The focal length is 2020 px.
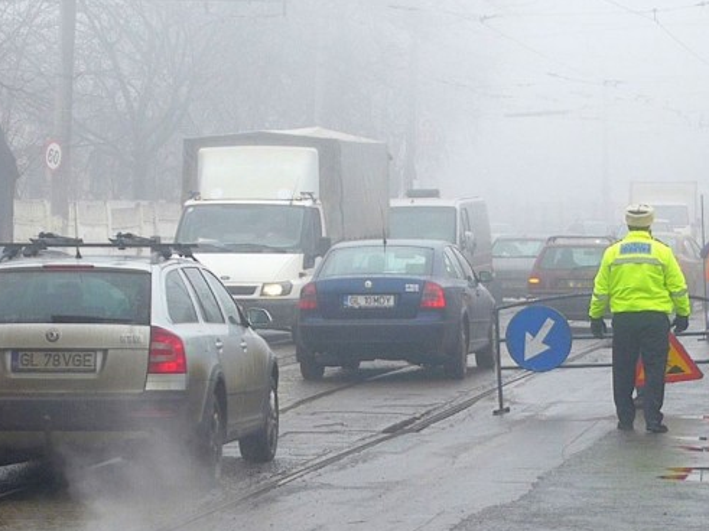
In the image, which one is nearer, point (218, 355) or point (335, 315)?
point (218, 355)

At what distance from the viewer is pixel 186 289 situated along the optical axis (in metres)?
12.8

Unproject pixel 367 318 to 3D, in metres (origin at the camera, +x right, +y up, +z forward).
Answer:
(0.13, -0.54, 20.85)

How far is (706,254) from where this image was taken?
1078 inches

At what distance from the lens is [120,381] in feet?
37.9

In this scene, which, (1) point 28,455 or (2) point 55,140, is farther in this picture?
(2) point 55,140

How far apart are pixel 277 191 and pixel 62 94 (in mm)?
6486

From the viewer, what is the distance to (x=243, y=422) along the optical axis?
43.0 ft

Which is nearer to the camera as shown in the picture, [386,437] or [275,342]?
[386,437]

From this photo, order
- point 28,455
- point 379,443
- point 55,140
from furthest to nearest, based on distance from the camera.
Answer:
point 55,140 > point 379,443 > point 28,455

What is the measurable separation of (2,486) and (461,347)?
932 centimetres

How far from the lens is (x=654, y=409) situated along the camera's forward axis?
15221 millimetres

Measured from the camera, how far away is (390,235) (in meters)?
35.1

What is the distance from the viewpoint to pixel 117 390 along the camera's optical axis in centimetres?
1155

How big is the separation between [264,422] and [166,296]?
1.80m

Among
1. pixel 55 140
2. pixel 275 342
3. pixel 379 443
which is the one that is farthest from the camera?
pixel 55 140

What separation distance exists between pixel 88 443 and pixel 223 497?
0.85 meters

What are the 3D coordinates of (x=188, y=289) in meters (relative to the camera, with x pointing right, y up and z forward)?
(-1.06, -0.15, 12.85)

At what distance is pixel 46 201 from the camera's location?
4873 centimetres

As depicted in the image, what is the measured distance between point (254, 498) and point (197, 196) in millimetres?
18853

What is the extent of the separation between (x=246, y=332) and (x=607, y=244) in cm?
1876

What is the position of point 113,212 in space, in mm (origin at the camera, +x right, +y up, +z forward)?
(-5802, 1267, 48625)

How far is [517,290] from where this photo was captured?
37.7m
